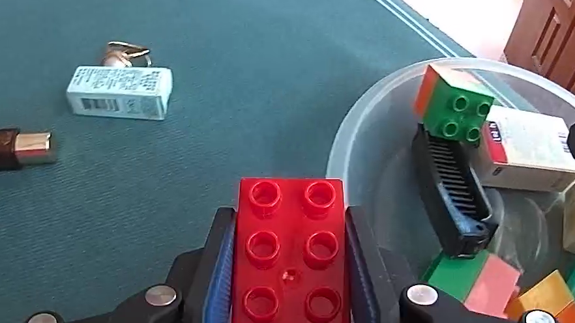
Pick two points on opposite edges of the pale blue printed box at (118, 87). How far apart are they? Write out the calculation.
Actual size ≈ 3.1 cm
Edges: (118, 118), (119, 68)
Size in pixels = √((119 − 118)² + (118 − 68)²) = 50 px
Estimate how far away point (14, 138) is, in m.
0.20
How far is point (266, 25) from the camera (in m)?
0.33
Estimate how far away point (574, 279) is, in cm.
16.2
